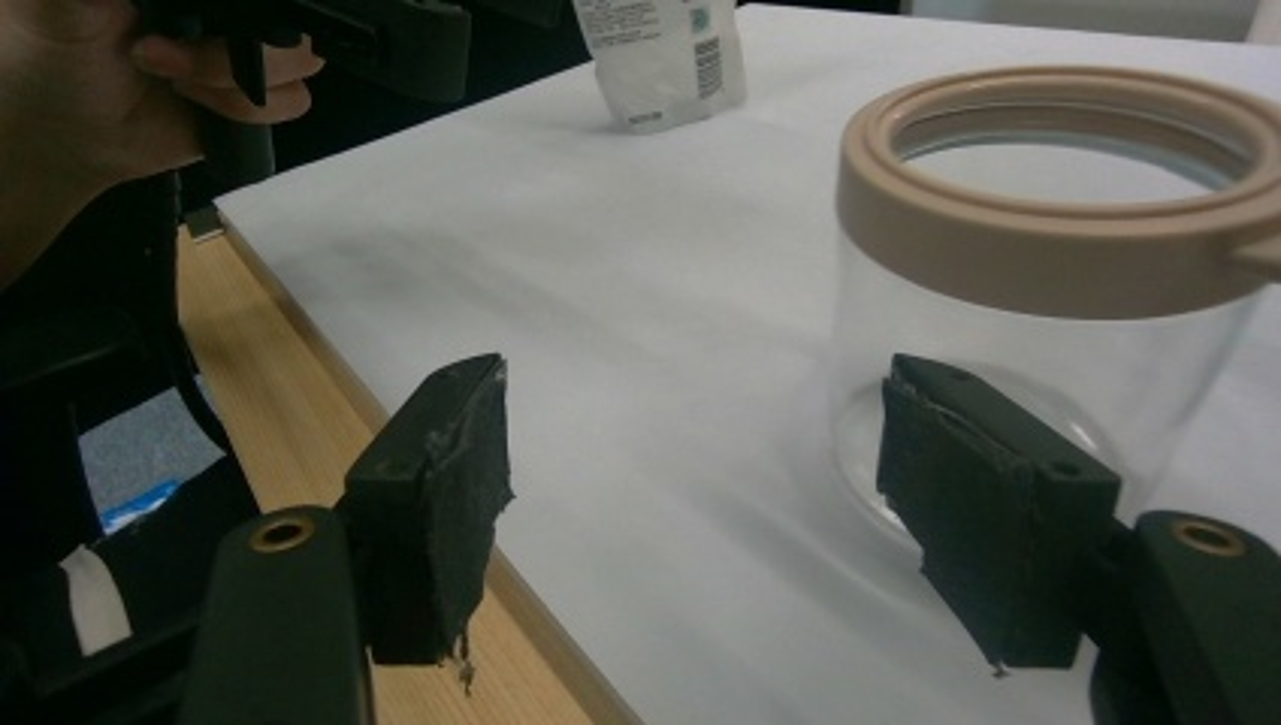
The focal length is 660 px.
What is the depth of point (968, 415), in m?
0.078
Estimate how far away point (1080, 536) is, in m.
0.066
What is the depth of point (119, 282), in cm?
42.8
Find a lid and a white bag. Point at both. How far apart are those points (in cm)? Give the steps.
Lid: pixel (1025, 255), depth ~ 10.4 cm
White bag: pixel (666, 46), depth ~ 37.4 cm
Offset in the image plane ~ 17.0 cm
Depth offset = 37.4 - 10.4 = 27.0 cm
Straight-line distance = sqrt(offset in the image plane**2 + depth offset**2) = sqrt(17.0**2 + 27.0**2) = 31.9 cm
